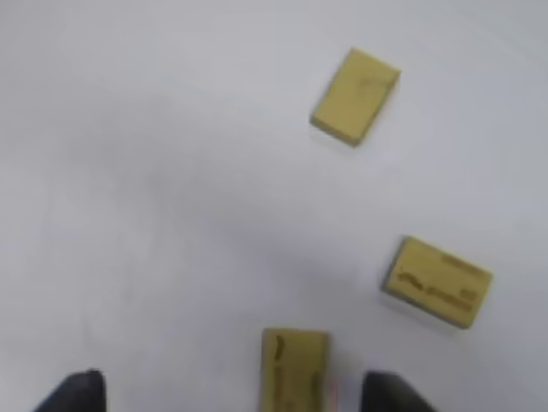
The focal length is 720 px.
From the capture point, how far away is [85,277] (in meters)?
0.250

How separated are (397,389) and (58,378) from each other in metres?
0.164

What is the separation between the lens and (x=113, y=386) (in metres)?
0.243

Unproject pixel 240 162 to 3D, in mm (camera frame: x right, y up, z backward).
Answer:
(-12, 16, -263)

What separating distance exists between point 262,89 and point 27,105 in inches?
3.44

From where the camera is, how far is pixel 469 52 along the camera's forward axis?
10.90 inches

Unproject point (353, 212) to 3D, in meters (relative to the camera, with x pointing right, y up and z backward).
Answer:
(0.028, -0.002, -0.261)

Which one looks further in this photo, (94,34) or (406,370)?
(94,34)

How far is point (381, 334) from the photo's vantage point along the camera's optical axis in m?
0.252

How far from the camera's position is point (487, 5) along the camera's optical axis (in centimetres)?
28.1

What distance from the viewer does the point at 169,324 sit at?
24.8 cm

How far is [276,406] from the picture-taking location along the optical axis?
0.786 feet

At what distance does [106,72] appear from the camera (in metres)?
0.268

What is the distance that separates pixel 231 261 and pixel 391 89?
85 mm

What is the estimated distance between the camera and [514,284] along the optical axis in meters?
0.259

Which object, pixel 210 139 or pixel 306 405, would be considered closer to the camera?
pixel 306 405

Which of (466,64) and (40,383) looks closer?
(40,383)

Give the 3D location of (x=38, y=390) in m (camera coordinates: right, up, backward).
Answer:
(-0.081, -0.063, -0.241)

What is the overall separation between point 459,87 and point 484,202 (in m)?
0.043

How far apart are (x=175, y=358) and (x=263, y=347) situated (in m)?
0.031

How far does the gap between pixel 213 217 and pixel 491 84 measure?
11.3cm
